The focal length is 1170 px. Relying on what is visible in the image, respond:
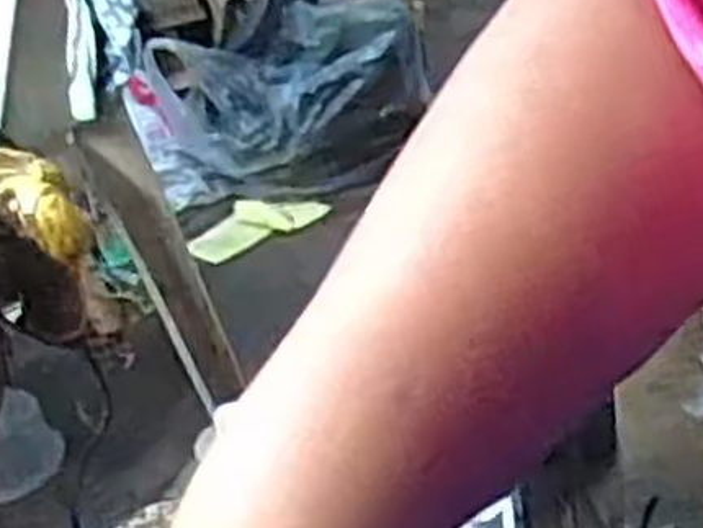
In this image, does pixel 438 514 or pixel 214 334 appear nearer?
pixel 438 514

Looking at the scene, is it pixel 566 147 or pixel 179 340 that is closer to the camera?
pixel 566 147

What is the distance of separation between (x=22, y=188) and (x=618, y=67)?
325 millimetres

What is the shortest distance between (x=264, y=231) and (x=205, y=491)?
1.364 m

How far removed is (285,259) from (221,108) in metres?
0.225

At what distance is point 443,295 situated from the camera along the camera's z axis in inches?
9.85

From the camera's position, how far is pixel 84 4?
0.983m

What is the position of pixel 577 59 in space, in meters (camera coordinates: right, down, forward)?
(0.053, -0.048, 0.269)

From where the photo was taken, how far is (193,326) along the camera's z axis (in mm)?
1090

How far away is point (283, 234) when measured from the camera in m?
1.601

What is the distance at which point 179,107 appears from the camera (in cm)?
172.9

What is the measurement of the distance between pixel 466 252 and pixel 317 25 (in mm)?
1444

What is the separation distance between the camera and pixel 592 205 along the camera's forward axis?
262mm

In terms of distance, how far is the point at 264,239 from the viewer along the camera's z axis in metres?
1.602

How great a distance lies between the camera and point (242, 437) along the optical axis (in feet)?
0.833

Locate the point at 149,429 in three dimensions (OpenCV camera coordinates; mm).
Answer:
(-199, 163, 1190)

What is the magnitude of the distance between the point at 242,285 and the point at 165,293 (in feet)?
1.645

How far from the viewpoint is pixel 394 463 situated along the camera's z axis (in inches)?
9.32

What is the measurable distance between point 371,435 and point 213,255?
54.37 inches

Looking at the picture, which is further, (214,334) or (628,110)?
(214,334)

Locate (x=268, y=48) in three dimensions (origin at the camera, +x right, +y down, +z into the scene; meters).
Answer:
(-0.113, -0.299, 1.630)
